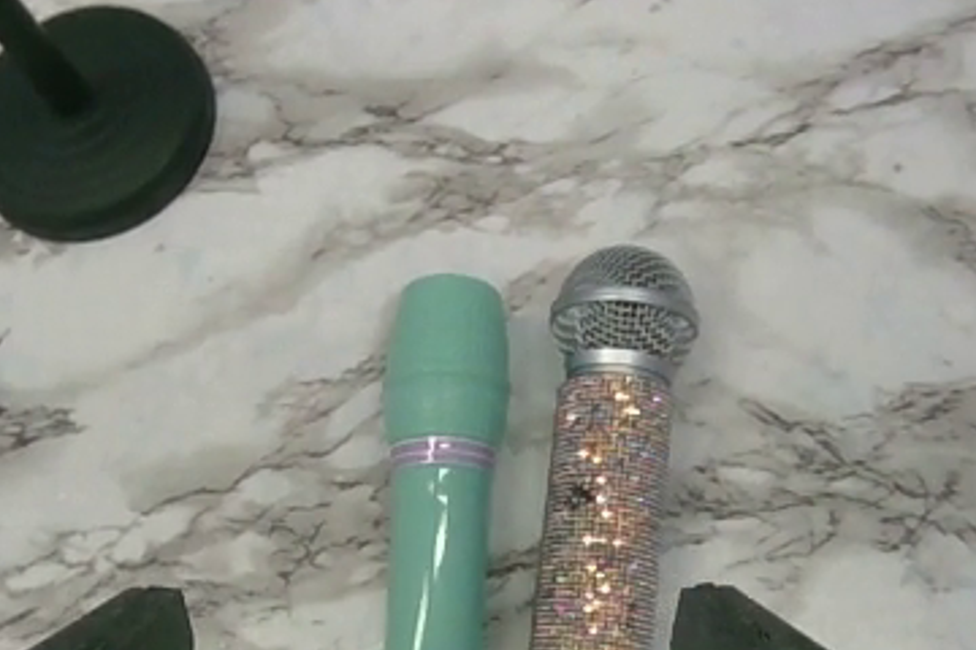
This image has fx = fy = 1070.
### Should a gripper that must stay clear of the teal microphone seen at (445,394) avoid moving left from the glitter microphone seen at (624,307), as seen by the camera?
Yes.

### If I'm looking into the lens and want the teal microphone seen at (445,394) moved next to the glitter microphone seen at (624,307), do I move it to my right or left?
Left.

